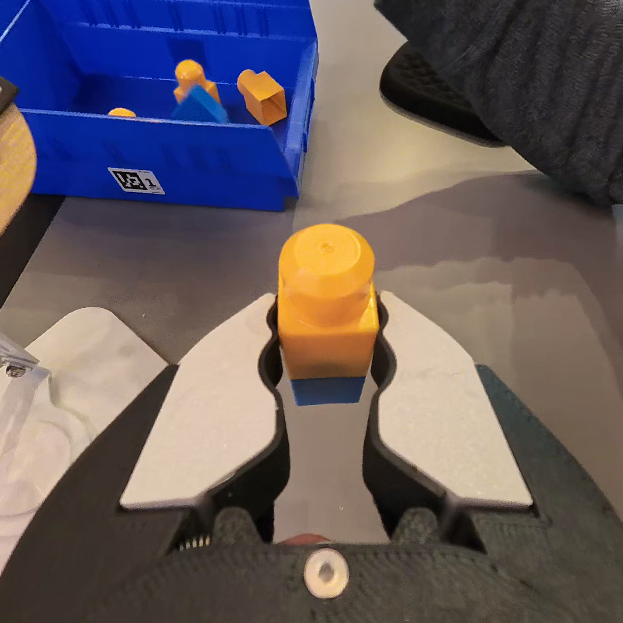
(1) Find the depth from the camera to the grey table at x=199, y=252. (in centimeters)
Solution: 34
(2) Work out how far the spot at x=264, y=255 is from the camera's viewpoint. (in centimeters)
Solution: 34
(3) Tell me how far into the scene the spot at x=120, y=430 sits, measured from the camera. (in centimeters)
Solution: 8
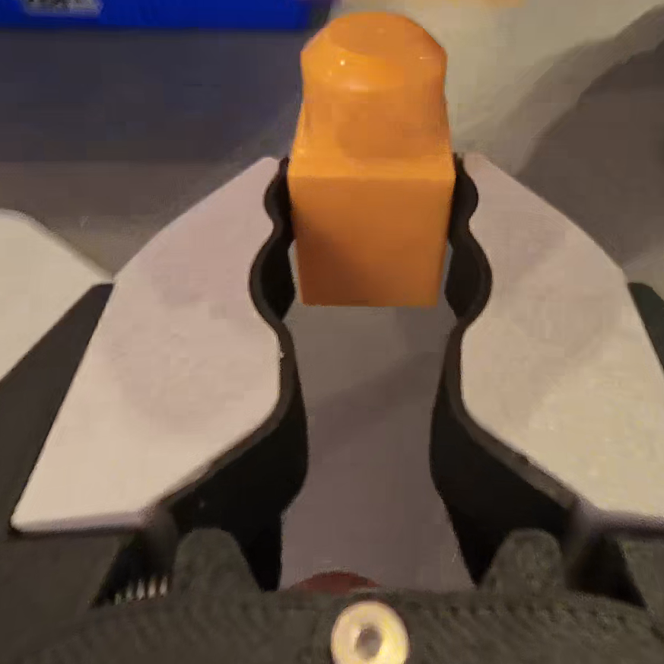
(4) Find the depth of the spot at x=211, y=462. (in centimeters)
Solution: 7
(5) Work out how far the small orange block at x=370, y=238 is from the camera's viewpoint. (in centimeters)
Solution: 12
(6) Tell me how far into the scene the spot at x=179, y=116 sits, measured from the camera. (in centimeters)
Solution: 32
